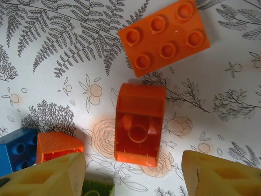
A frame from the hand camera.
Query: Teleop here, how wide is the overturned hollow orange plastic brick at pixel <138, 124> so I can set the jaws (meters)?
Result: 0.031 meters
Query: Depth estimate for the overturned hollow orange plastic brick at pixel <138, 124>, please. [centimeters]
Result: 10.8 centimeters
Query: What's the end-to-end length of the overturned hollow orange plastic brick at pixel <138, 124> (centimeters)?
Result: 5.8 centimeters
